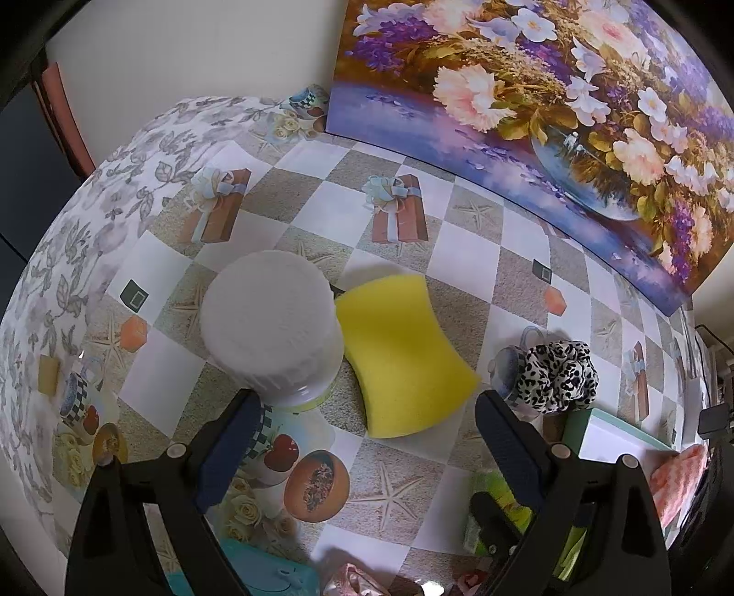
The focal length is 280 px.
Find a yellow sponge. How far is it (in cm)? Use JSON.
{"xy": [414, 377], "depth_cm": 16.1}
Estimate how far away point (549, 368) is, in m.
0.178
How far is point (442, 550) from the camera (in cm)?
14.2
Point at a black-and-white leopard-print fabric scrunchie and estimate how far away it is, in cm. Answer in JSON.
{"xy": [556, 377], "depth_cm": 17.1}
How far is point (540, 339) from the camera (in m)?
0.210
